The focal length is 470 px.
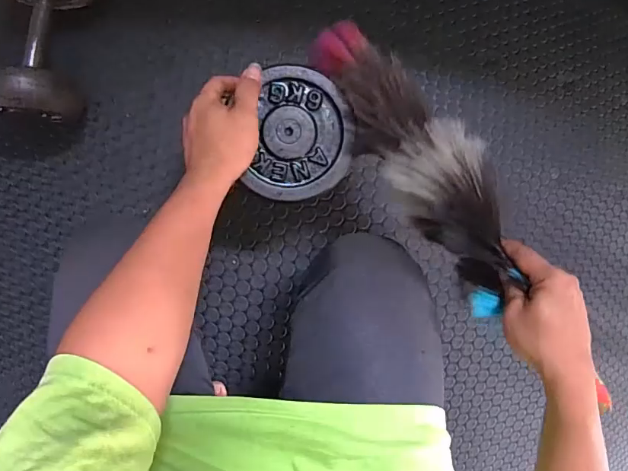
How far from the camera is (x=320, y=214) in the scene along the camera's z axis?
0.65m

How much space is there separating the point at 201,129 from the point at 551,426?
0.40 m

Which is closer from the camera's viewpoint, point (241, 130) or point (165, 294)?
point (165, 294)

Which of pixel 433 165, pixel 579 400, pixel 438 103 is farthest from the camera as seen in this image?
pixel 438 103

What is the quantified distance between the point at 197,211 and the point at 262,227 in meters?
0.27

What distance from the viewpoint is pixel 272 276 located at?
25.52 inches

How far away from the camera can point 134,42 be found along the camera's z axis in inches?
23.70

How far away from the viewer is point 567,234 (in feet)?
2.31

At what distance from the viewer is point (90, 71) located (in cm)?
59.9

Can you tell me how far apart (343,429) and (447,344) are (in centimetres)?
36.0

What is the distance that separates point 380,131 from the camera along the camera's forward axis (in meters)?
0.41

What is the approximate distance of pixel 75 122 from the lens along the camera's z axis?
0.59 meters

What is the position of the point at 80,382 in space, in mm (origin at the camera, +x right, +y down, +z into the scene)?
(-144, 96, 257)

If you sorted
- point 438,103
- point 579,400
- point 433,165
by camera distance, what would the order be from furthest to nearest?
point 438,103, point 433,165, point 579,400

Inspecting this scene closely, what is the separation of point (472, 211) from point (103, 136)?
505 millimetres

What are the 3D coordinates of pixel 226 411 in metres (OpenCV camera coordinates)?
(-0.072, 0.148, 0.367)

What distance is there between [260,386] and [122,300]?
1.323 ft

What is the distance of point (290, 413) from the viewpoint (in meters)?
0.38

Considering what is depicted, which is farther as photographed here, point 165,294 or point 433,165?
point 433,165

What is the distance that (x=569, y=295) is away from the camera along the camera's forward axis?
34.0 cm

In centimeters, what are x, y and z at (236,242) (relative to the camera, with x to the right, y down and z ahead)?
(-10.6, 1.1, 63.7)

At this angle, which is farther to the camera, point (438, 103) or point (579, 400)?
point (438, 103)

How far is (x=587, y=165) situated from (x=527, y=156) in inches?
5.22
